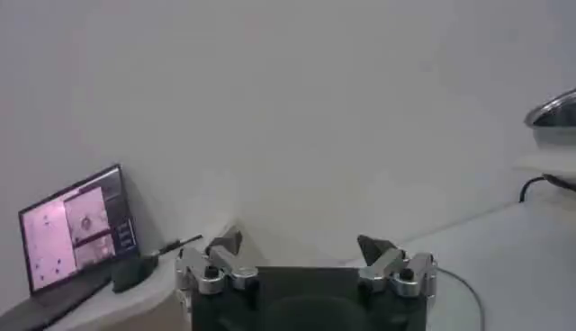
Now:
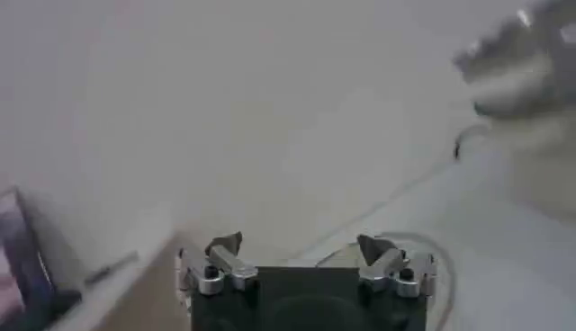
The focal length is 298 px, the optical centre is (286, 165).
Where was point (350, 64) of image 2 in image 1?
[422, 91]
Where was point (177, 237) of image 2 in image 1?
[236, 225]
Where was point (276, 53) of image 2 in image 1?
[349, 73]
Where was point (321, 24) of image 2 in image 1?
[398, 49]
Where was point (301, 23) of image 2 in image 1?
[378, 47]
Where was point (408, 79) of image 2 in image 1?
[482, 112]
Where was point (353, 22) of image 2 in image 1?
[431, 49]
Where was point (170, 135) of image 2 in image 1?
[243, 137]
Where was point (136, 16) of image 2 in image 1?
[228, 30]
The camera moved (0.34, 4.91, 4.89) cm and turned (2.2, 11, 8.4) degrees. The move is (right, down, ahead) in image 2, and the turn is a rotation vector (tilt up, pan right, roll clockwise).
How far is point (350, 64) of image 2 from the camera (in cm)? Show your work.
Same point in image 1: (422, 91)
Lens distortion: small
Without the rotation = (422, 91) rotated by (-2.2, -11, -8.4) degrees = (347, 93)
Parallax in y = 93 − 64 = 29 px
Pixels from centre = 93 − 165 = -72 px
Depth = (focal length × move down − pixels from centre × move ahead) / parallax = (298 × 4.91 − (-72) × 4.89) / 29 = (1463.18 − (-352.08)) / 29 = 1815.26 / 29 = 62.6 cm
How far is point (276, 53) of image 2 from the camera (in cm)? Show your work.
Same point in image 1: (349, 73)
Lens distortion: small
Without the rotation = (349, 73) rotated by (-2.2, -11, -8.4) degrees = (278, 83)
Parallax in y = 83 − 53 = 30 px
Pixels from centre = 83 − 165 = -82 px
Depth = (focal length × move down − pixels from centre × move ahead) / parallax = (298 × 4.91 − (-82) × 4.89) / 30 = (1463.18 − (-400.98)) / 30 = 1864.16 / 30 = 62.1 cm
